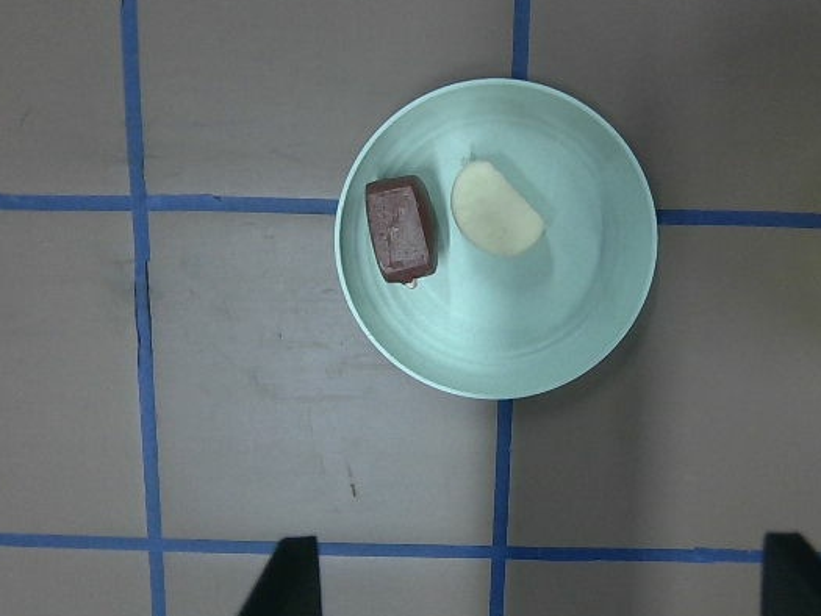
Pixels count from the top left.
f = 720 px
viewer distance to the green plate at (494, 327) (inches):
19
